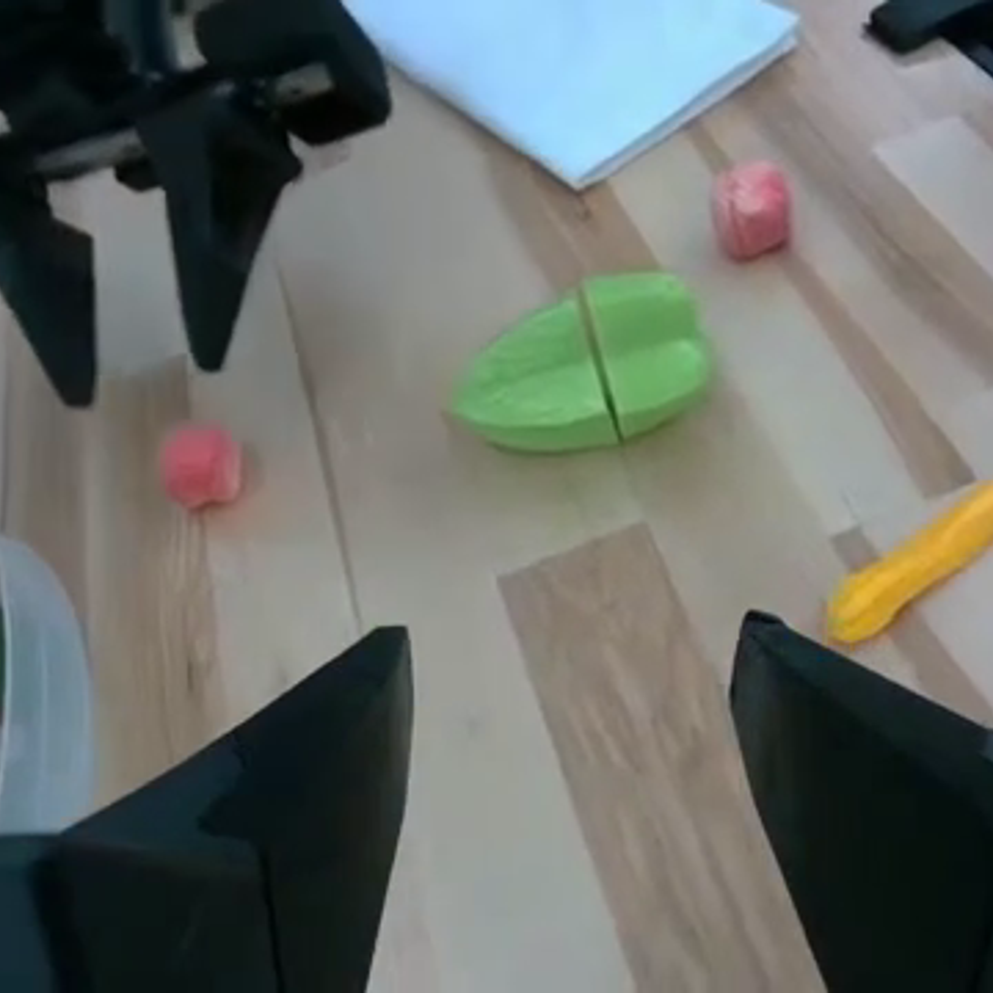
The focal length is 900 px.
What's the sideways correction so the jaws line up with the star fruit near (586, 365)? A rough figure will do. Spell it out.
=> right by two centimetres
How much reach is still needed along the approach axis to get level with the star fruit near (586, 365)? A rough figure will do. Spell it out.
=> fifteen centimetres
